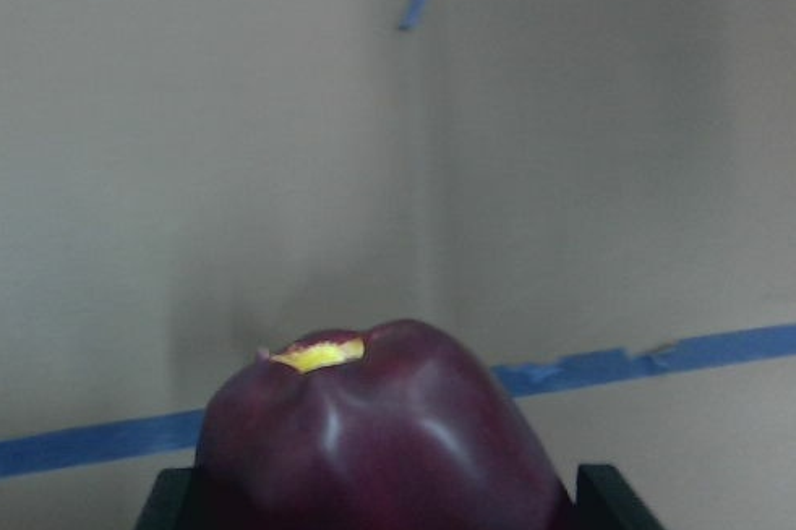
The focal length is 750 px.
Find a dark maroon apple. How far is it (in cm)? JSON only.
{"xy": [376, 477], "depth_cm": 13.2}
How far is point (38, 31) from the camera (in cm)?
17.6
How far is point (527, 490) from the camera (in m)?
0.136
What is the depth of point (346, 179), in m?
0.192
